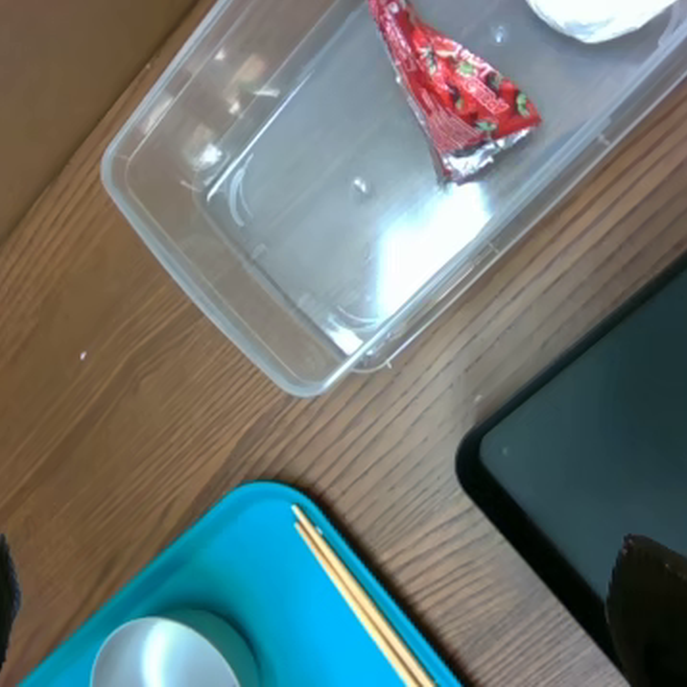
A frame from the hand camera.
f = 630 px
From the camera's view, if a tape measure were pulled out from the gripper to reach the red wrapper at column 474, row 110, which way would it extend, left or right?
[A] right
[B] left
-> A
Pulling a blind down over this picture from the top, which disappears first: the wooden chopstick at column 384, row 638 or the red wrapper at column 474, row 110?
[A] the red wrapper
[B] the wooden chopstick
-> A
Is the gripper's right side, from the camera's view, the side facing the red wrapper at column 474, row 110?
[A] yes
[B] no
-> A
